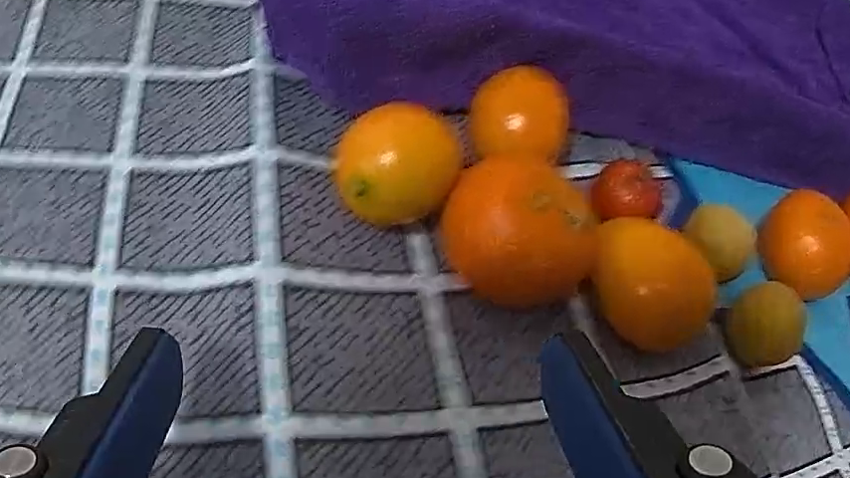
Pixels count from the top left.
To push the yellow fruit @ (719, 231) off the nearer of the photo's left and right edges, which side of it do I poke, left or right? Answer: left
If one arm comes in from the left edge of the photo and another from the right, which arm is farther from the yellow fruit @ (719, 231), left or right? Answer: left
